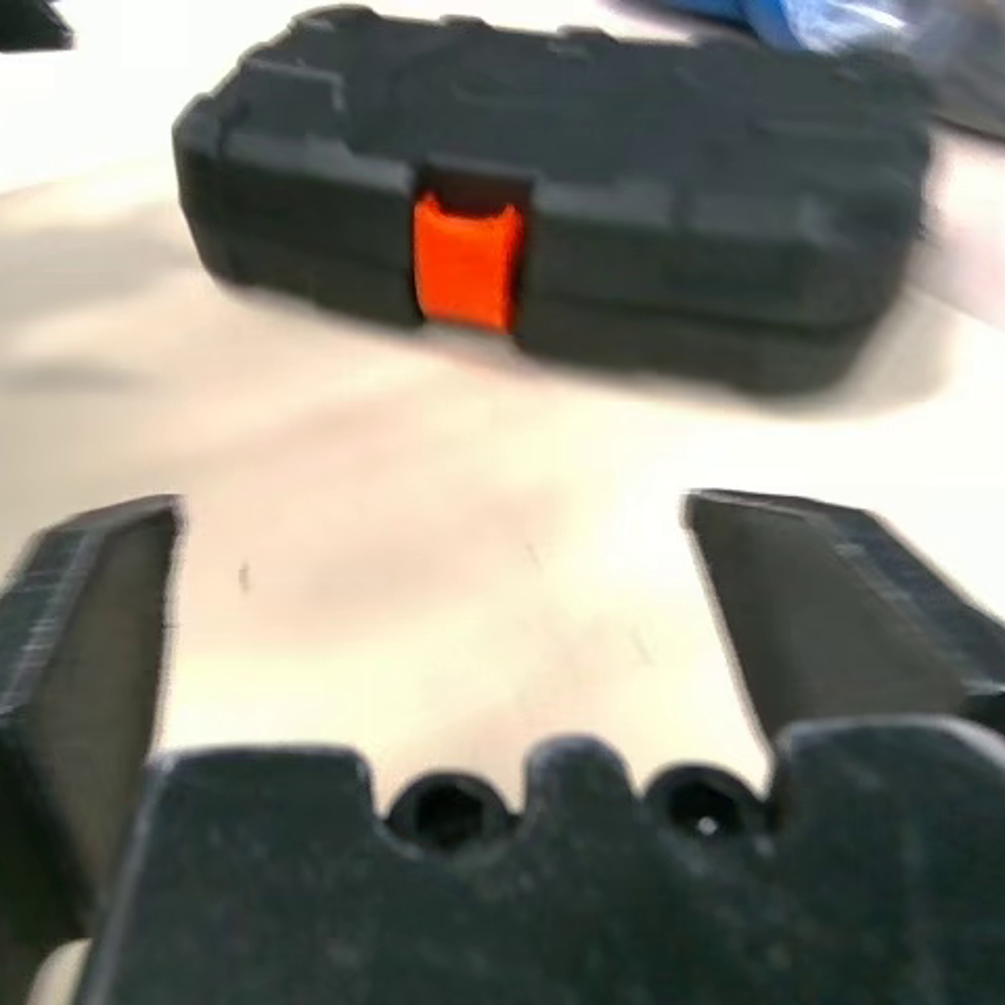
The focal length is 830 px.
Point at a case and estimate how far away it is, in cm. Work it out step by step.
Location: (591, 197)
Endpoints: (177, 164), (918, 230)
Apparent span = sqrt((918 - 177)^2 + (230 - 164)^2) = 744 px
Real span: about 20.5 cm
Distance from the camera = focal length * real span / apparent span = 830 * 20.5 / 744 = 22.9 cm
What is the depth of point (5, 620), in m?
0.066
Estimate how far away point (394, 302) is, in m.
0.248
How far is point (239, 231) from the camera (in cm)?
25.8
